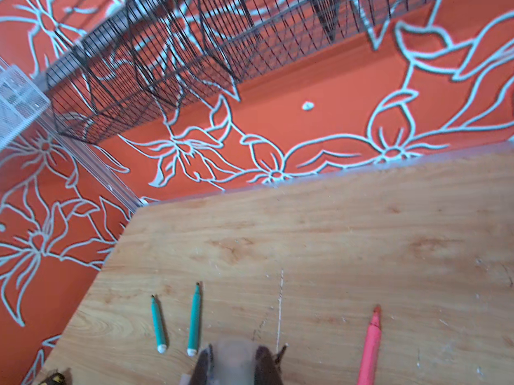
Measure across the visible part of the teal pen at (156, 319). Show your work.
Physical span ≈ 11.4 cm
Edges: (153, 295), (162, 352)
Span in pixels = √((162 - 153)² + (352 - 295)²) = 58 px
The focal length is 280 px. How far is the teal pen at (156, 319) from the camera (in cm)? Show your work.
Distance from the camera = focal length × physical span / span in pixels = 280 × 11.4 / 58 = 55.0 cm
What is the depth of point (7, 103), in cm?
52.8
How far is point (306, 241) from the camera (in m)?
0.478
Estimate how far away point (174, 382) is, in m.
0.435
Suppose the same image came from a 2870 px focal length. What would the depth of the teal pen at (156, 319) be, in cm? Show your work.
Distance from the camera = focal length × physical span / span in pixels = 2870 × 11.4 / 58 = 564.1 cm
